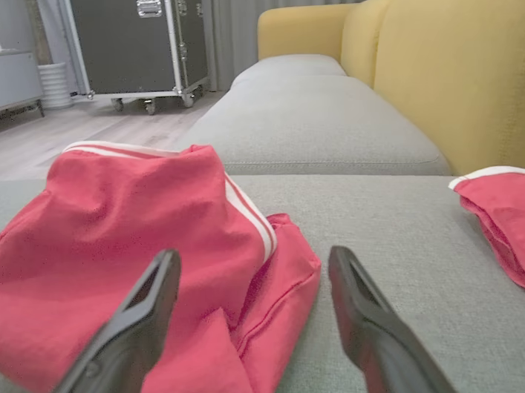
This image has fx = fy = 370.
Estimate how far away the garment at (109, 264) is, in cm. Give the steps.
Physical size ≈ 17.0 cm
Endpoints: (10, 222), (294, 344)
Size in the image = √((294 − 10)² + (344 − 222)²) = 309 px
Depth = focal length × physical size / size in the image = 370 × 17.0 / 309 = 20.4 cm
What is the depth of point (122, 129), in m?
2.399
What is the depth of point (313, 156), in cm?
66.0
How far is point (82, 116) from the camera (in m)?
2.859
